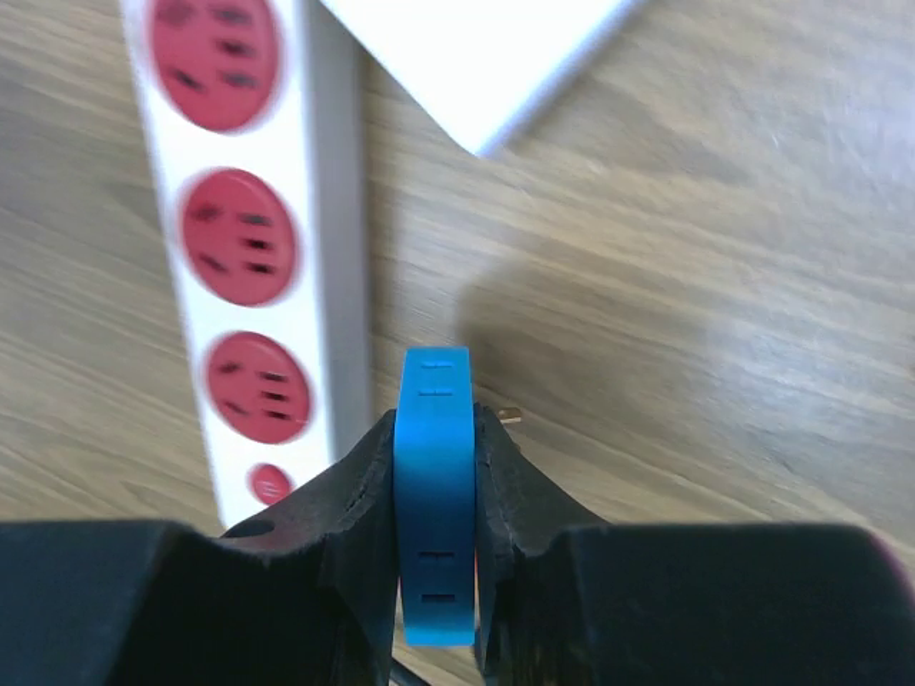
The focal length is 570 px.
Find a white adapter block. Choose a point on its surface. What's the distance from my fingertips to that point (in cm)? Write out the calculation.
Where the fingertips would meet: pixel (440, 420), depth ≈ 14.9 cm
White adapter block: pixel (300, 146), depth ≈ 12.7 cm
Forward = object depth - fingertip depth = 12.7 - 14.9 = -2.2 cm
Right of the fingertips ≈ -3.1 cm
Down from the fingertips ≈ -6.5 cm
Distance = sqrt(forward^2 + right^2 + down^2) = sqrt((-2.2)^2 + (-3.1)^2 + (-6.5)^2) = 7.5 cm
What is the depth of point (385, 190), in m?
0.156
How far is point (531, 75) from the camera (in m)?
0.106
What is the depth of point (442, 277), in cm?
16.2
